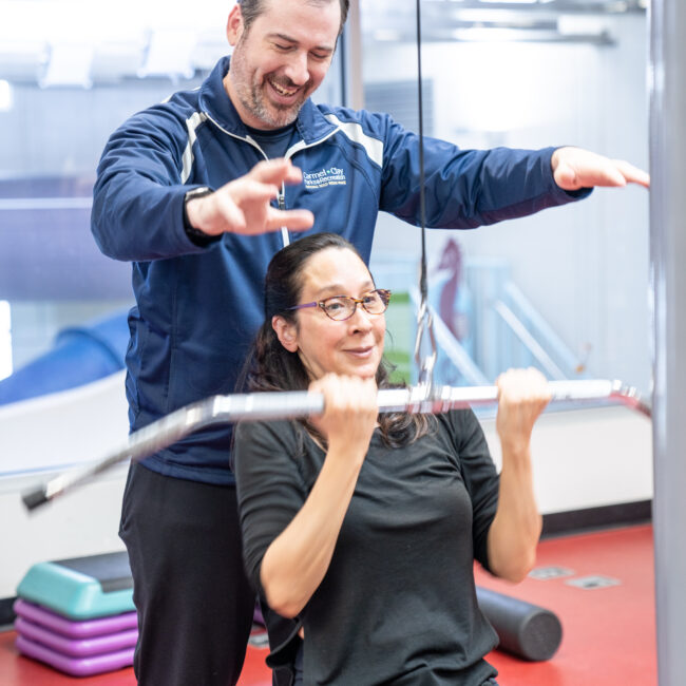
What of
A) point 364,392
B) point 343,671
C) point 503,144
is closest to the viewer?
point 364,392

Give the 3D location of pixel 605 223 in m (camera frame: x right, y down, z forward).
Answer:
(1.31, -0.60, 5.39)

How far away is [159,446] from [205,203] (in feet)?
1.14

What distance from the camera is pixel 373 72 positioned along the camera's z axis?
489 cm

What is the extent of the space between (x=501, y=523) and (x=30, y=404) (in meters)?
2.74

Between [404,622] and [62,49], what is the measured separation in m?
3.24

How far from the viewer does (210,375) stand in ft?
6.43

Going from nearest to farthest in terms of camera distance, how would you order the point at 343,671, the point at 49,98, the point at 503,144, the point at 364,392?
1. the point at 364,392
2. the point at 343,671
3. the point at 49,98
4. the point at 503,144

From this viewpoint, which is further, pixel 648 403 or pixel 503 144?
pixel 503 144

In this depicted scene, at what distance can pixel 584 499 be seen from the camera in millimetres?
5242

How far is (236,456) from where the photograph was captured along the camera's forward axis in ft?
5.93

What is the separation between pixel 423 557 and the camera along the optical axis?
180 centimetres

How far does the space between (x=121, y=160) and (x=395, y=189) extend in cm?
62

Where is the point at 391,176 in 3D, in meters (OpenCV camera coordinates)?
(0.10, -0.34, 2.18)

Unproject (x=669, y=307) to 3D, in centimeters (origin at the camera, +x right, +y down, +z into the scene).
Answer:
(34, -4, 114)

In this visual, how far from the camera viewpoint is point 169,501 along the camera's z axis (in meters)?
1.97

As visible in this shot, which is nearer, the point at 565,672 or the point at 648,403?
the point at 648,403

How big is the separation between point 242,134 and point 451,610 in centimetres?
93

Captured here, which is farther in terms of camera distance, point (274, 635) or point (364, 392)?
point (274, 635)

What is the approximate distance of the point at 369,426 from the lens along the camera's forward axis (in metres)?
1.53

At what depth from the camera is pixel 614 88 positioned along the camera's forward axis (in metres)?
5.43

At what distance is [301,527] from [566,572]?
3.17 meters

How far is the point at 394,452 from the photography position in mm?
1889
